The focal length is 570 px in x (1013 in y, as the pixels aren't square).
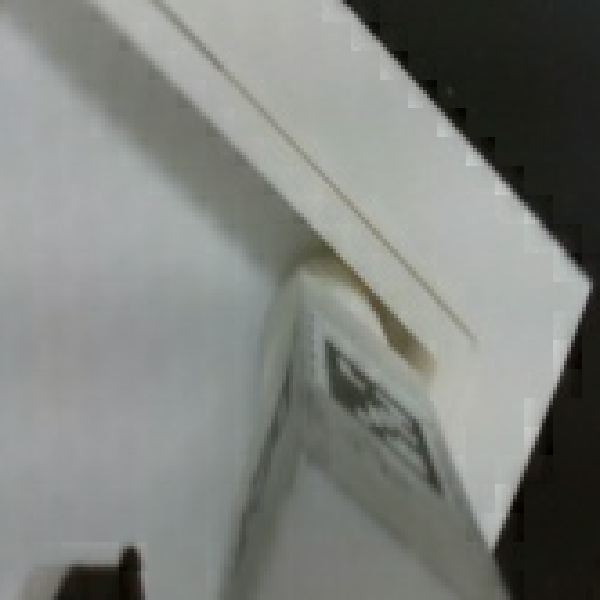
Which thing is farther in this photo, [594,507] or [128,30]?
[594,507]

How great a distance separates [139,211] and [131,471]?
0.041 meters

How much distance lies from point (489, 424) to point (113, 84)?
0.107 meters

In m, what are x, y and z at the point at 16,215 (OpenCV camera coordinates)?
(-0.074, -0.012, 0.154)

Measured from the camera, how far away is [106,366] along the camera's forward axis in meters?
0.159

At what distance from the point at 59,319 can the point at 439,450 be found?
0.349 feet

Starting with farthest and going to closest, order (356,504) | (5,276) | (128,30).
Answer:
(5,276), (128,30), (356,504)

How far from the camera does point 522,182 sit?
0.524 ft

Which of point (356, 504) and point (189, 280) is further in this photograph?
point (189, 280)

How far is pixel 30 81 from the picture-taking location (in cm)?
15.0

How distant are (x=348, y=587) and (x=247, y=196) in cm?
9.8

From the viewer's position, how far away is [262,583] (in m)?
0.065

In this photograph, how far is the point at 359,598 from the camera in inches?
2.56

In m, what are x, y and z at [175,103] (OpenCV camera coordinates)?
(-0.033, -0.029, 0.152)

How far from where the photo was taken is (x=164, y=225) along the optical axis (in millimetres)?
155

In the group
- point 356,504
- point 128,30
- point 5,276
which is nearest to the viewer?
point 356,504

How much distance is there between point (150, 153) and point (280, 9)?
47 millimetres

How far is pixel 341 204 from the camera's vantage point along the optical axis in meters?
0.130

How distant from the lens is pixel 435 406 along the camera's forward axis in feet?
0.446

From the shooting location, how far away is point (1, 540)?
0.164m

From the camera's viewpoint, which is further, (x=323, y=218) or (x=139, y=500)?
(x=139, y=500)

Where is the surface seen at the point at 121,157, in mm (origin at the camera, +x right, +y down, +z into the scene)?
(-47, -21, 153)

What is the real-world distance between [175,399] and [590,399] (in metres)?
0.122
